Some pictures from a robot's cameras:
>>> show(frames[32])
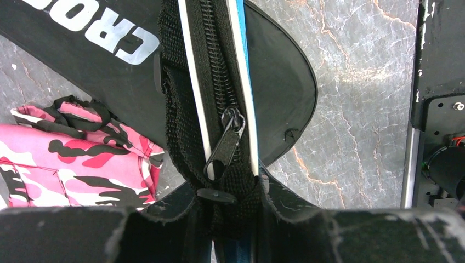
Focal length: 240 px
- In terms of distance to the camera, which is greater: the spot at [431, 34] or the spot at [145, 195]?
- the spot at [145, 195]
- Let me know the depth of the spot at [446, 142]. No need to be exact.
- approx. 0.33 m
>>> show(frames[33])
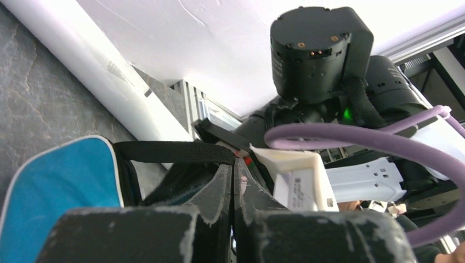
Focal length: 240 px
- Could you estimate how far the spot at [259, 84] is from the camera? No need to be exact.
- approx. 0.65 m
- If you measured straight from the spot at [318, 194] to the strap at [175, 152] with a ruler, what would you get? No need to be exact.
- approx. 0.12 m
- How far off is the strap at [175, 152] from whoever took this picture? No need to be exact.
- approx. 0.20 m
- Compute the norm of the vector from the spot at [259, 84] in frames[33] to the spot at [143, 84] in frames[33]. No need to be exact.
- approx. 0.37 m
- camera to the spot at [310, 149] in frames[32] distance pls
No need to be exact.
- approx. 0.36 m
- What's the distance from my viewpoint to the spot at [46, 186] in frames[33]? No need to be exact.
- approx. 0.20 m
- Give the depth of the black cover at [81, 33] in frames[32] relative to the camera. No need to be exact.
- approx. 0.30 m
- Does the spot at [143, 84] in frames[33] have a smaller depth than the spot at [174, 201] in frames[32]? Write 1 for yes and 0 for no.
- 0
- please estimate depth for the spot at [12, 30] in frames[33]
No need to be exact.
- approx. 0.28 m
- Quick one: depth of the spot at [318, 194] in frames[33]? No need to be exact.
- approx. 0.12 m
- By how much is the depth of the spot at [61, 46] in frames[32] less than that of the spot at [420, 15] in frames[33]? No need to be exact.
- 0.23 m
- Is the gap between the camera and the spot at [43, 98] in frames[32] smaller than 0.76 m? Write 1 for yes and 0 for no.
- 1
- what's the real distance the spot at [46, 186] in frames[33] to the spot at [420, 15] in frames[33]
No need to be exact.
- approx. 0.74 m
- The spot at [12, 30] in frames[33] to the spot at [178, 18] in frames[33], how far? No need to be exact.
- approx. 0.23 m
